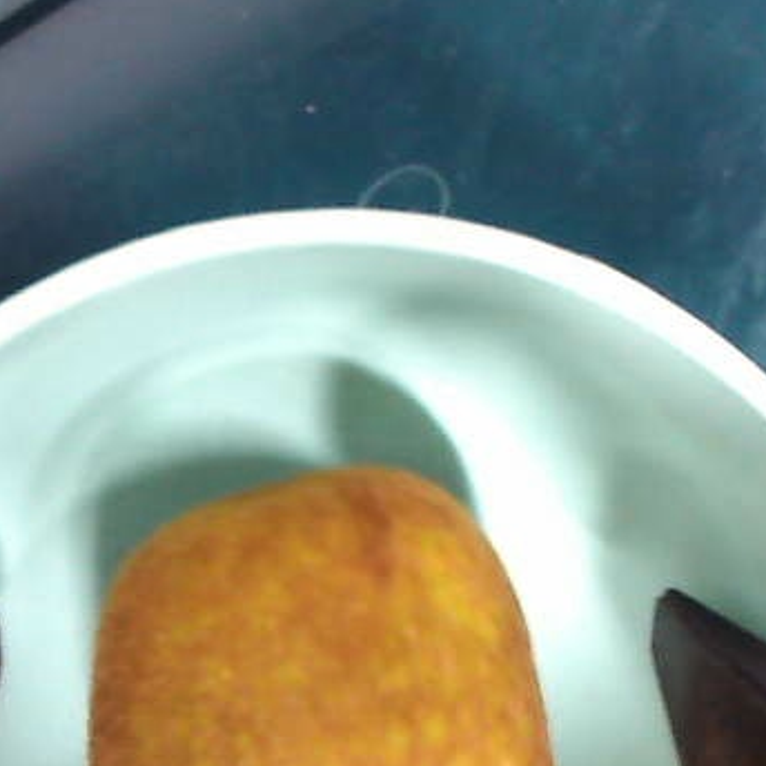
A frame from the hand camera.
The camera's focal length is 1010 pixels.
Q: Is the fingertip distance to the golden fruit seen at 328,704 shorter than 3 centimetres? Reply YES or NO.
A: YES
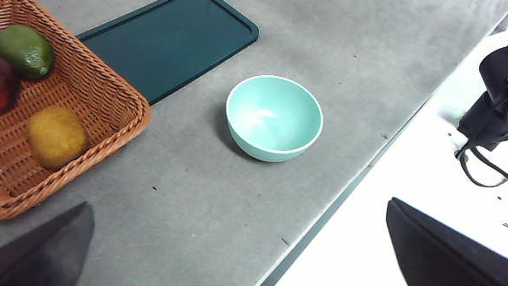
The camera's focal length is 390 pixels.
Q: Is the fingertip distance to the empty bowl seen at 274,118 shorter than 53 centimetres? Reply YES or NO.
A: YES
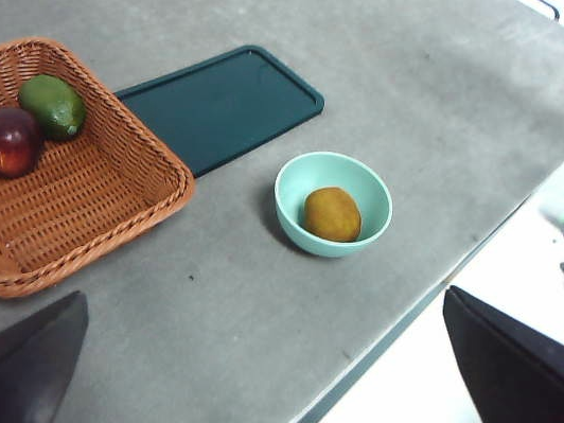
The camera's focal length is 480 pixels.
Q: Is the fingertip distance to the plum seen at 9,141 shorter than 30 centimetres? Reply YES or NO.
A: NO
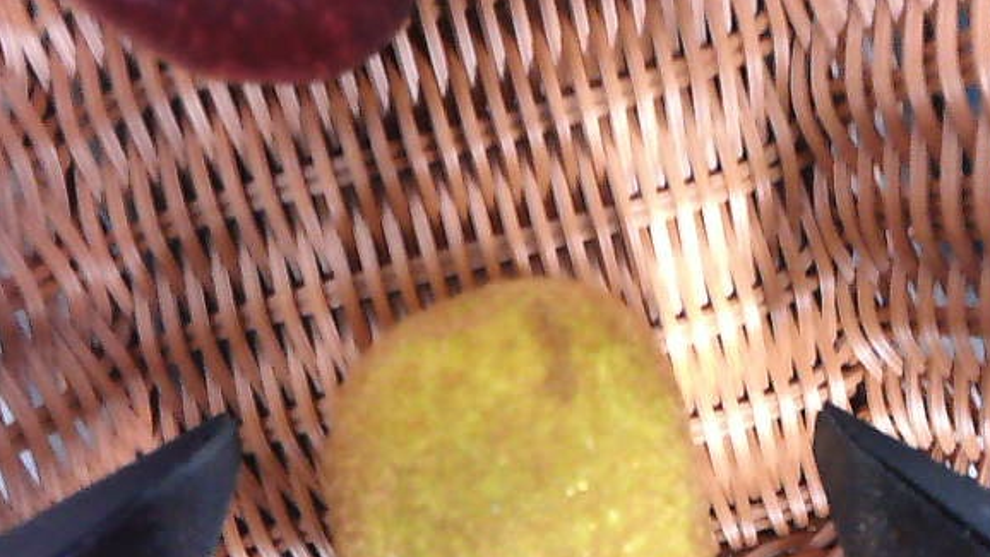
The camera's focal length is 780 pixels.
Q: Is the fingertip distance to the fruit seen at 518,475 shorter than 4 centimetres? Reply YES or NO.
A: YES
